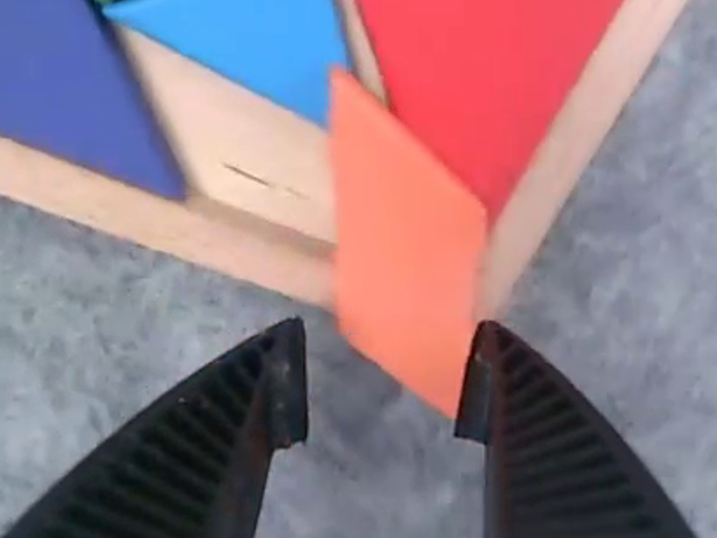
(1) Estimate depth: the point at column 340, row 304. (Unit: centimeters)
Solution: I'd say 14.8 cm.
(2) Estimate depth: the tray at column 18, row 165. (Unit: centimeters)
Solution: I'd say 12.9 cm.
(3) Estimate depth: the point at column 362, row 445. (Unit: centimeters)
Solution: I'd say 17.4 cm.
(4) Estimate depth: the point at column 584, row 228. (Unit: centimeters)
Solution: I'd say 15.8 cm.
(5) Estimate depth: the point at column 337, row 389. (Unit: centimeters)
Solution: I'd say 16.7 cm.
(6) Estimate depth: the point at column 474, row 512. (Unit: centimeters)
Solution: I'd say 18.6 cm.
